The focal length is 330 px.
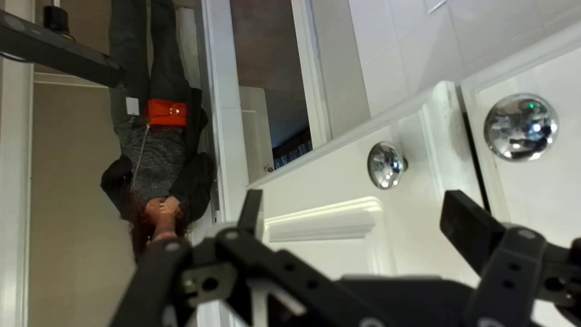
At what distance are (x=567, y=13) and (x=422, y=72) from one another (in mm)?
220

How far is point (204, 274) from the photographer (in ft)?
0.366

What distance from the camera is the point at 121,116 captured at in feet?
5.414

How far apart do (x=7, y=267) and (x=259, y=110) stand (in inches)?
95.39

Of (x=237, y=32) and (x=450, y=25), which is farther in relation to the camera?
(x=237, y=32)

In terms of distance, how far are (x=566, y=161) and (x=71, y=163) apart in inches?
123.46

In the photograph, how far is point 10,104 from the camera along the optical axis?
1.654 meters

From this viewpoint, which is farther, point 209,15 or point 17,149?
point 209,15

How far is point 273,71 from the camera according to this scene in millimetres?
3255

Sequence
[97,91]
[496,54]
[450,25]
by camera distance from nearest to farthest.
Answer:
[496,54] → [450,25] → [97,91]

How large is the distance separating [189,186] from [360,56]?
3.864ft

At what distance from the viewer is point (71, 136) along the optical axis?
8.890ft

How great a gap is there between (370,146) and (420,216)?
0.067 metres

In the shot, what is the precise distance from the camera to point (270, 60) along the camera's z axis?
303.1 cm

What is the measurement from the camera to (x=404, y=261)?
23.0cm

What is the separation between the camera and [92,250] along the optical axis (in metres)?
2.560

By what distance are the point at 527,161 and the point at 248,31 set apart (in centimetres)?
264.5

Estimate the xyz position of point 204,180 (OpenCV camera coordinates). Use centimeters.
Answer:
(-44.9, 8.3, 171.4)

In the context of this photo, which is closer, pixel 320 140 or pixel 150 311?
pixel 150 311

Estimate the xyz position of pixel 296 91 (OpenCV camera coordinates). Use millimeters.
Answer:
(46, -838, 3826)

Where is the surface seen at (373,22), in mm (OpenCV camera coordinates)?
(176, -308, 719)

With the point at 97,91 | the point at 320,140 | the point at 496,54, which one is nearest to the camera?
the point at 496,54

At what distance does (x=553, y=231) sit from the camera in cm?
16.2
